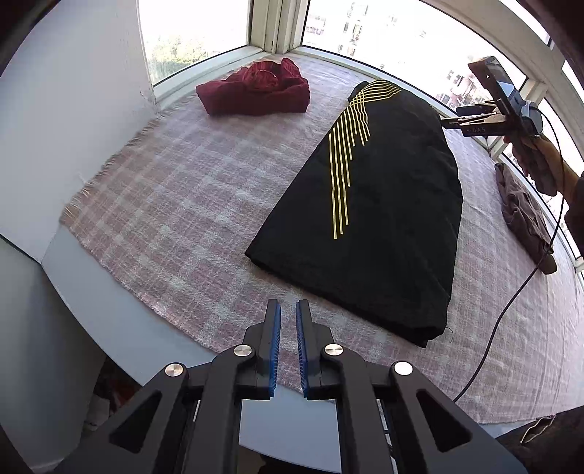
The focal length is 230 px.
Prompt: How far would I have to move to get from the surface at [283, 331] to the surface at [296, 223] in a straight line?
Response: 101 mm

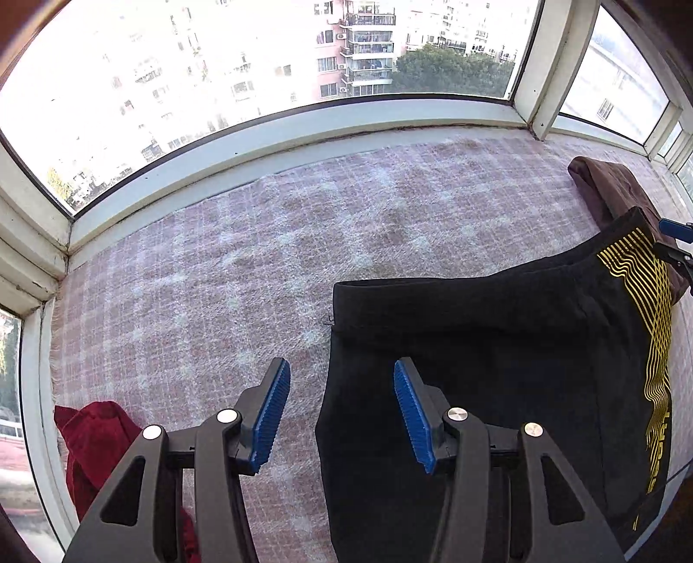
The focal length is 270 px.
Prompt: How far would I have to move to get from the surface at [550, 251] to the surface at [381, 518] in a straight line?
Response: 250 mm

